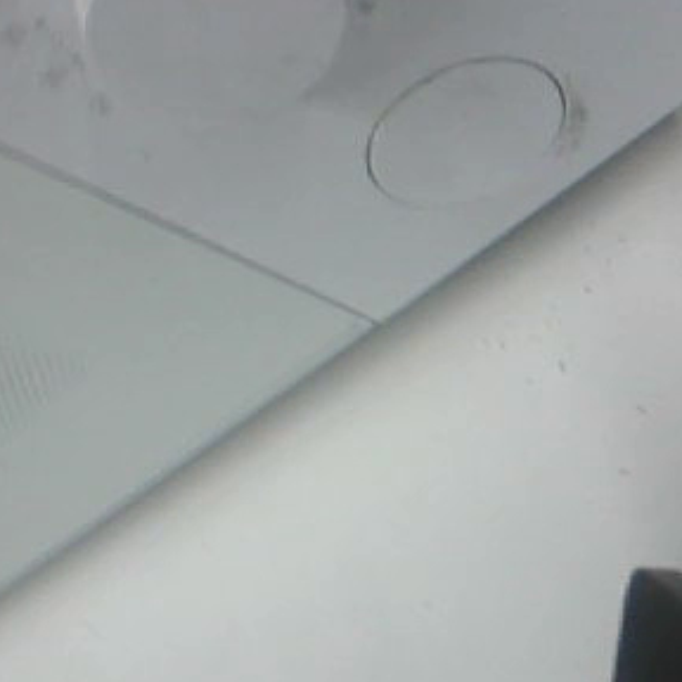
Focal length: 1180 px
**I'm curious how wide the round button @ (465, 131) is. Report lengths in centimetres.**
4 centimeters

**Estimate how far from the lens the round button @ (465, 131) is. Report lengths in centimetres.**
21 centimeters

